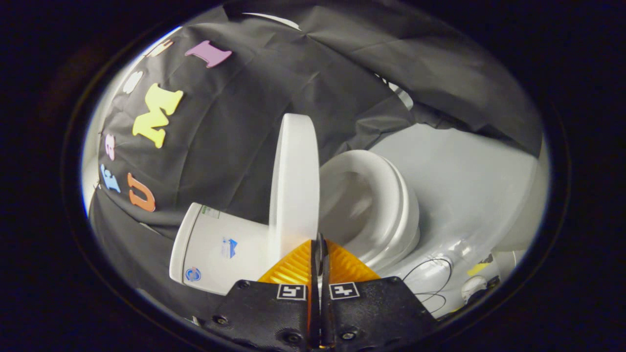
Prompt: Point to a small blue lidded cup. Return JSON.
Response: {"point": null}

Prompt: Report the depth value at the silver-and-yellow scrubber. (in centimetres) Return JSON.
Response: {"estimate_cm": null}

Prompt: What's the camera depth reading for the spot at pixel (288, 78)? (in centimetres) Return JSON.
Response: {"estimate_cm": 68.7}

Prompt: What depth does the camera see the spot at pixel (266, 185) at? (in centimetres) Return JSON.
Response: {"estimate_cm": 103.5}

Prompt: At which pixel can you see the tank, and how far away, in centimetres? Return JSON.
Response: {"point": [215, 249], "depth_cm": 35.1}

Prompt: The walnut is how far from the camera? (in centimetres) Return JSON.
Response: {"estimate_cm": null}

